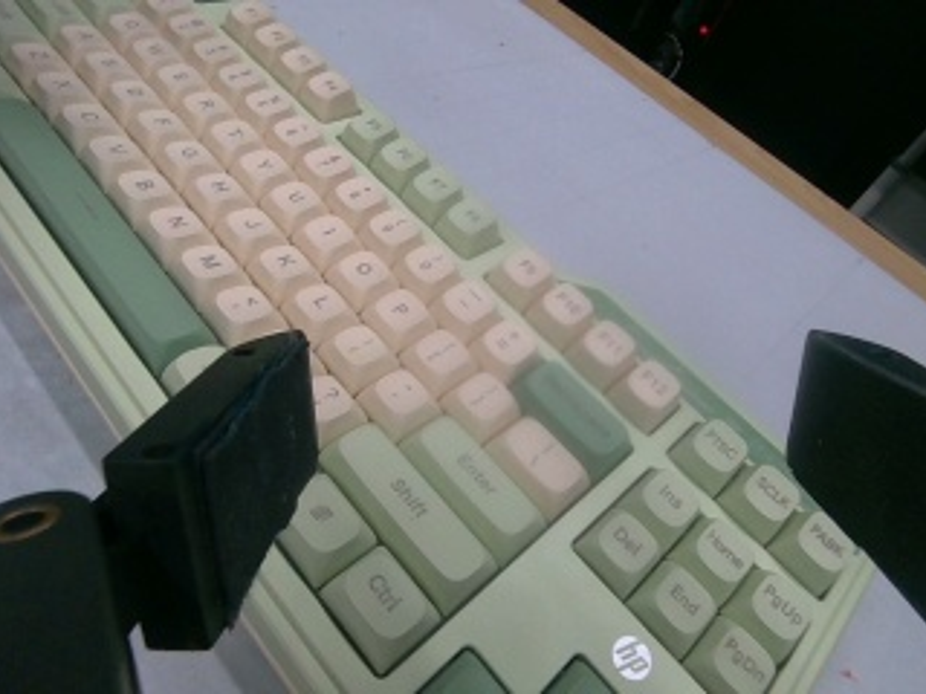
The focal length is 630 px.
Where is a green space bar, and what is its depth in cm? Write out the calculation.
Location: (163, 328)
Edges: (64, 250), (114, 212)
Size in the image = sqrt((114 - 64)**2 + (250 - 212)**2) = 63 px
Physical size ~ 1.7 cm
Distance from the camera = focal length * physical size / size in the image = 630 * 1.7 / 63 = 17.0 cm
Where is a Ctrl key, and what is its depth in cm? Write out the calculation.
Location: (377, 602)
Edges: (349, 571), (409, 645)
Size in the image = sqrt((409 - 349)**2 + (645 - 571)**2) = 95 px
Physical size ~ 2.0 cm
Distance from the camera = focal length * physical size / size in the image = 630 * 2.0 / 95 = 13.3 cm
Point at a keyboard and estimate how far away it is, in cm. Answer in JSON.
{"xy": [559, 536], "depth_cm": 16.5}
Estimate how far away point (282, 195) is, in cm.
20.8
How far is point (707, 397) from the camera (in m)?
0.21
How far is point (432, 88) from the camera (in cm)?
35.1
